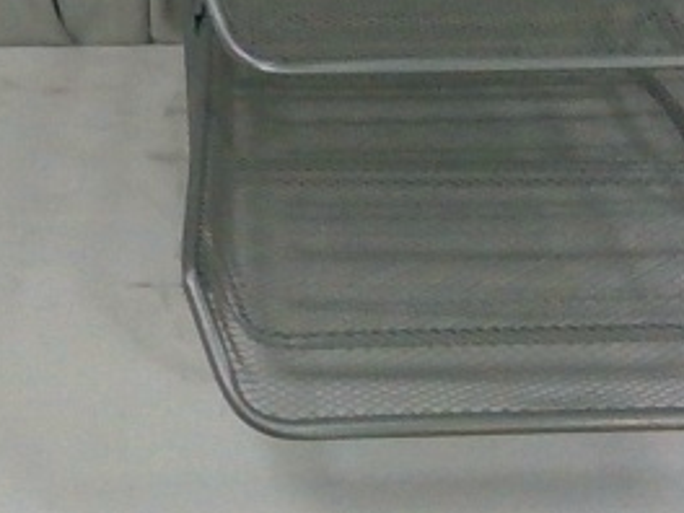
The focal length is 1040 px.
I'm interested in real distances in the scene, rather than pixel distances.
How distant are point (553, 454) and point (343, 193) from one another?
198mm

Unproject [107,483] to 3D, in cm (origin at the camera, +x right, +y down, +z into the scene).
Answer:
(-9.4, 9.1, 41.7)

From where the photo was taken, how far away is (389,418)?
30.8 centimetres

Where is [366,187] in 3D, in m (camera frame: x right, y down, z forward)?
(0.013, -0.039, 0.590)

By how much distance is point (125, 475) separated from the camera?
0.422 m

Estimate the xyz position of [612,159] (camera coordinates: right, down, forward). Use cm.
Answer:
(15.4, -5.7, 61.9)

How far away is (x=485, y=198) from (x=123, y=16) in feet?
0.920

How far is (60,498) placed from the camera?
0.410 metres

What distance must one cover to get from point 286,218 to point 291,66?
0.744 ft

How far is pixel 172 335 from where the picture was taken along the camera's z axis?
48.8 centimetres

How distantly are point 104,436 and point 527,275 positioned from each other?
22.4 centimetres

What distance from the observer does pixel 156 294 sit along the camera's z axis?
1.668ft

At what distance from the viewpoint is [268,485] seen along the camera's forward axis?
42.3cm

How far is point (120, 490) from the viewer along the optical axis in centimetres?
41.5

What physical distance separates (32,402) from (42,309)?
0.061 metres

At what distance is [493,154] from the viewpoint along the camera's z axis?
620 mm

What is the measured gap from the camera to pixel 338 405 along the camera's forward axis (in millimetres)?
314

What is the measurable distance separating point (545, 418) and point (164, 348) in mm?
225
